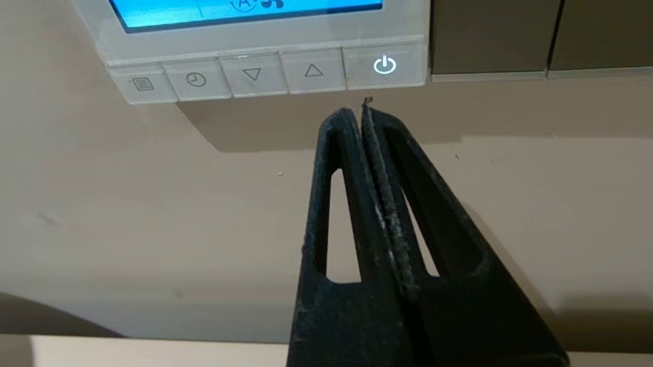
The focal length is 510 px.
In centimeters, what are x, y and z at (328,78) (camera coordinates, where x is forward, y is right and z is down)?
(12.6, 0.0, -2.6)

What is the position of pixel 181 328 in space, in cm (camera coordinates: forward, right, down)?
(31.1, -8.9, 8.8)

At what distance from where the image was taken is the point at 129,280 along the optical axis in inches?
10.35

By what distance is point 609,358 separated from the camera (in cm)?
26.9

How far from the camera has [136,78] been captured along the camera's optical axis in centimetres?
12.8

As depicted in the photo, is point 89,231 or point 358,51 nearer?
point 358,51

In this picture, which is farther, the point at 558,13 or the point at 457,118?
the point at 457,118

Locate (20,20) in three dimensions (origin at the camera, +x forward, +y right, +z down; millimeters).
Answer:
(134, -86, -46)

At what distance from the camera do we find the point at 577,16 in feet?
0.36

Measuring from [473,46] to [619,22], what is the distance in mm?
30

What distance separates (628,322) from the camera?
273mm

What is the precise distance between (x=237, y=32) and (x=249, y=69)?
0.01m

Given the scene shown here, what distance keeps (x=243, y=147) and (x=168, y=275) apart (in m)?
0.11

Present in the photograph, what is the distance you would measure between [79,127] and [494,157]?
14.1 centimetres

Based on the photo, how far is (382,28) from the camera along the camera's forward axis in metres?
0.12

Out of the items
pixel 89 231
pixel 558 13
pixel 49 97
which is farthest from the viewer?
pixel 89 231

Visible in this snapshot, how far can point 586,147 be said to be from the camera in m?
0.17

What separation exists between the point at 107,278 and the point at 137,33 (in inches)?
7.17

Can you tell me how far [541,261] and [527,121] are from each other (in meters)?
0.09

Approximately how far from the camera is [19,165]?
7.37 inches

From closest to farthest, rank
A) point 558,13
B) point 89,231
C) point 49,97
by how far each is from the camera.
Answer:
1. point 558,13
2. point 49,97
3. point 89,231

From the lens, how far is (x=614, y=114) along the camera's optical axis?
156 mm

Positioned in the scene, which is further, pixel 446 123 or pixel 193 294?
pixel 193 294
